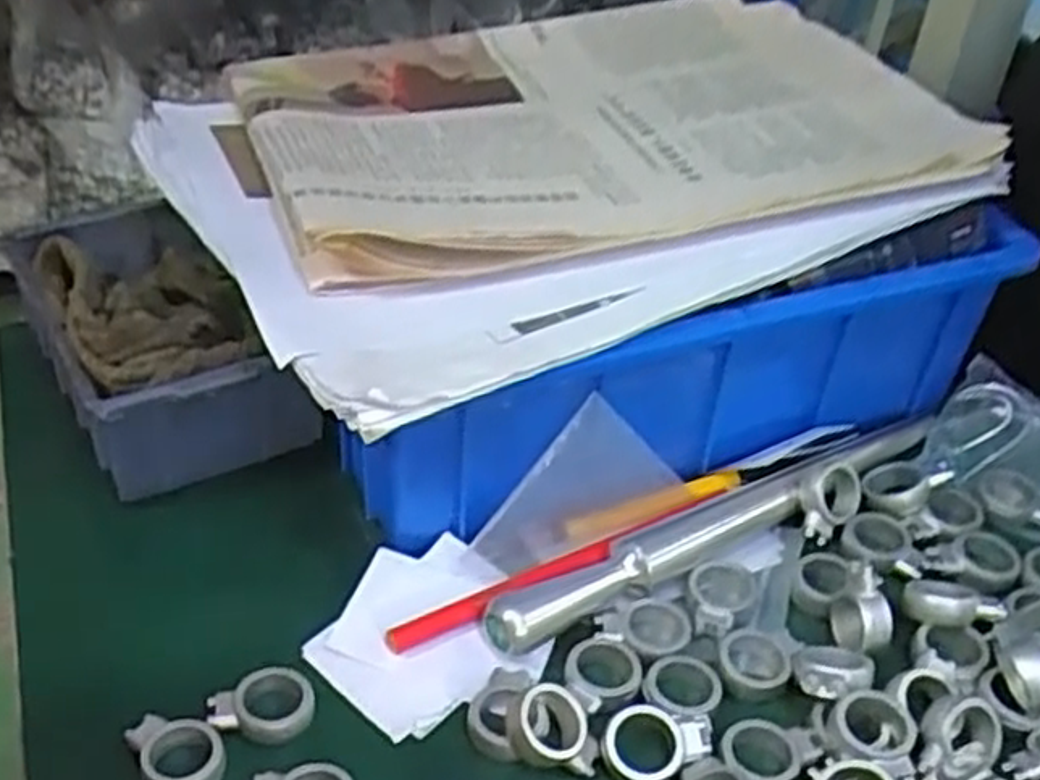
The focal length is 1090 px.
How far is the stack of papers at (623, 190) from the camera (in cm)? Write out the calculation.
Endpoints: (309, 392), (1000, 126)
True size ≈ 30.6 cm
Size in pixels = √((1000 − 309)² + (392 − 126)²) = 740 px
Depth = focal length × true size ÷ size in pixels = 1090 × 30.6 ÷ 740 = 45.1 cm
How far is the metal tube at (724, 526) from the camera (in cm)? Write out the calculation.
Endpoints: (484, 623), (920, 441)
True size ≈ 17.9 cm
Size in pixels = √((920 − 484)² + (623 − 441)²) = 472 px
Depth = focal length × true size ÷ size in pixels = 1090 × 17.9 ÷ 472 = 41.3 cm
